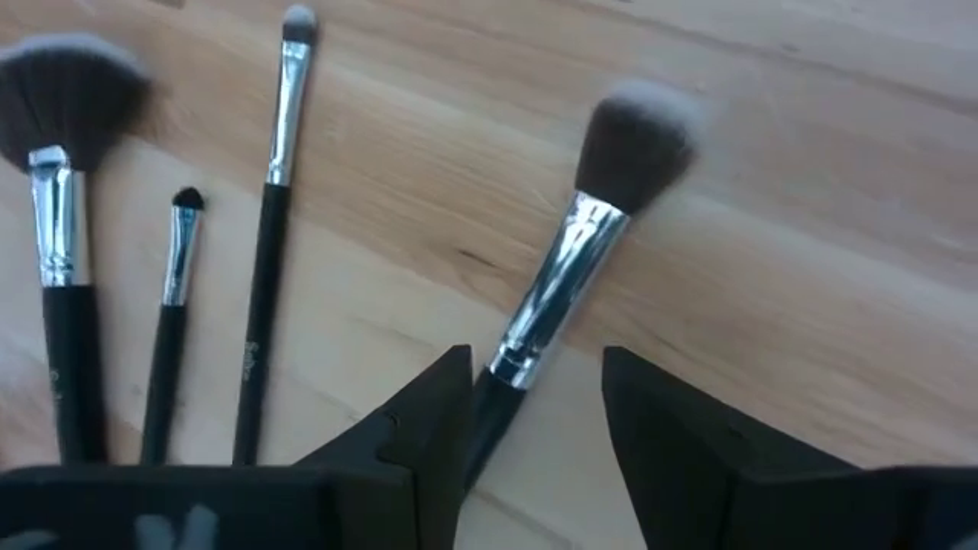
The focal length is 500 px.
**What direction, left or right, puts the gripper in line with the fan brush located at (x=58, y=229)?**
left

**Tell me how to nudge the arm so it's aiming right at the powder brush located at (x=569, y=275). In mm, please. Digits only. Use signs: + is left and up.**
(-8, 16)

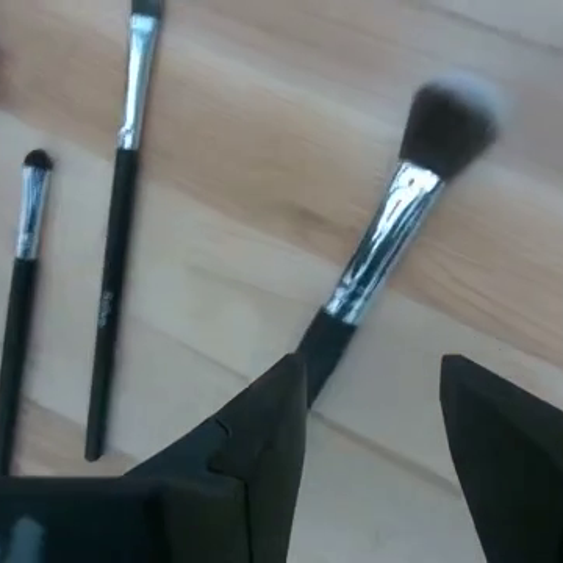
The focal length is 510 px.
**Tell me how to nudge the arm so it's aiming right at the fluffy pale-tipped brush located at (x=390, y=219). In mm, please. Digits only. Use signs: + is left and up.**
(-8, 23)

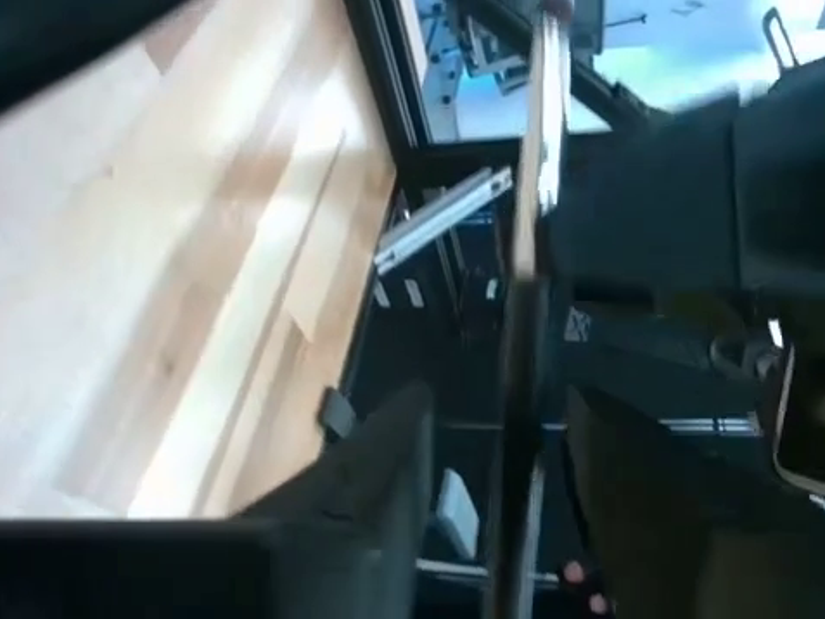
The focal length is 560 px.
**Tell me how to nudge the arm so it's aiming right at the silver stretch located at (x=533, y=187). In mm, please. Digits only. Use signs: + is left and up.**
(-4, 42)

